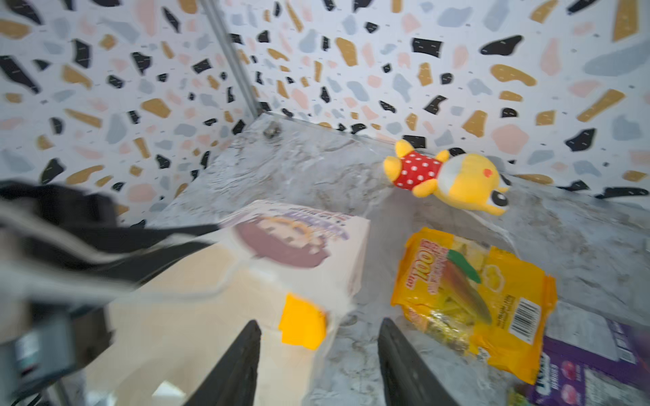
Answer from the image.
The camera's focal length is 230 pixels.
Comparing the point at <316, 127> with the point at <353, 358>, the object at greater depth is the point at <316, 127>.
The point at <60, 285> lies at roughly one hundred thirteen millimetres from the camera.
Between the point at <93, 67> and the point at <395, 335>, the one that lies farther from the camera is the point at <93, 67>.
The distance between the lens and the point at <363, 200> is four hundred eighty-three millimetres.
